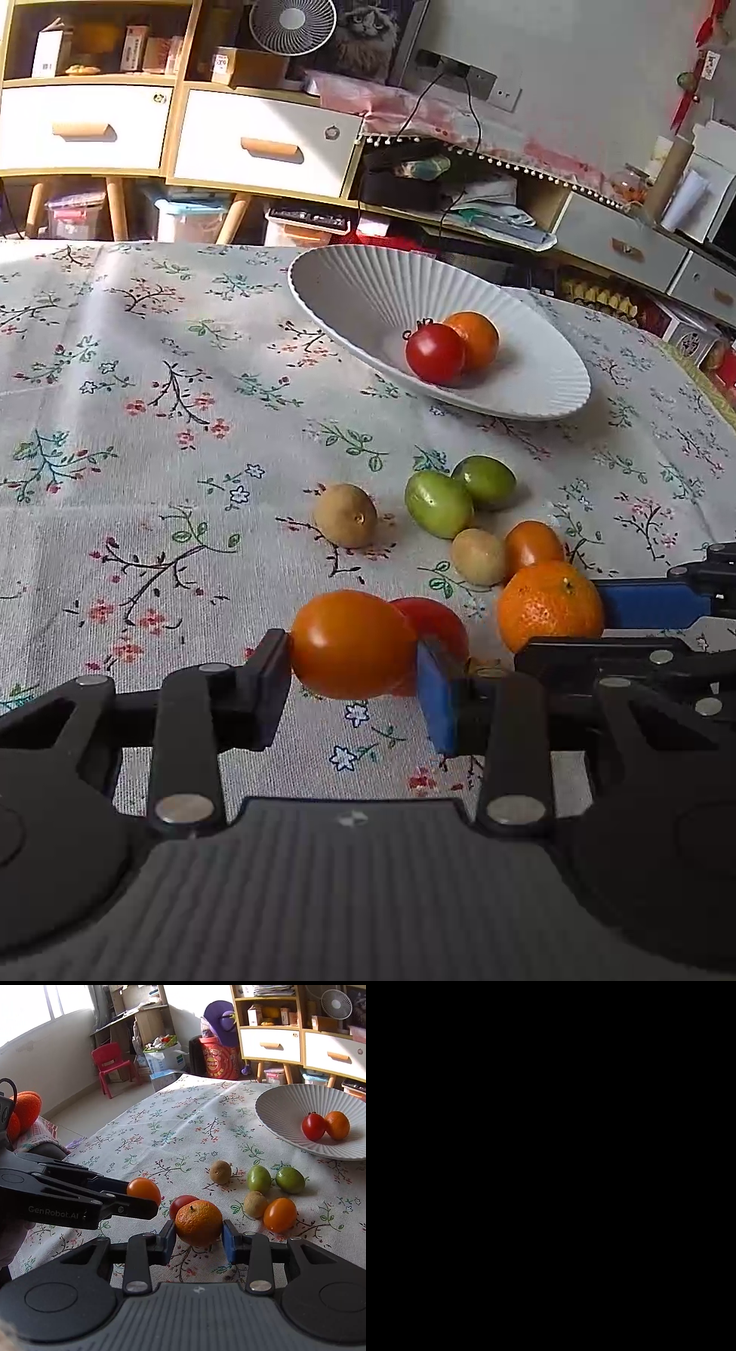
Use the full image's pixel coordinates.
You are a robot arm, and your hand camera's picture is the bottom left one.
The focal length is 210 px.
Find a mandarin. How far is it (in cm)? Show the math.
Pixel: (199, 1223)
Opposite edges: (195, 1246), (201, 1199)
Apparent size = sqrt((201 - 195)**2 + (1246 - 1199)**2) = 47 px
Real size ~ 3.1 cm
Depth = focal length * real size / apparent size = 210 * 3.1 / 47 = 13.9 cm
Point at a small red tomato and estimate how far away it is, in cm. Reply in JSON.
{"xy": [313, 1126], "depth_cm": 23.9}
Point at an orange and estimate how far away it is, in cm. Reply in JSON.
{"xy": [338, 1125], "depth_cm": 22.7}
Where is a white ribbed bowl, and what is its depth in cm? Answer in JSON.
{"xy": [284, 1106], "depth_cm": 29.8}
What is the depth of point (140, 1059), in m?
1.613
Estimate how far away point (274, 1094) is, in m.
0.305
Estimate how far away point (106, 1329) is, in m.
0.037
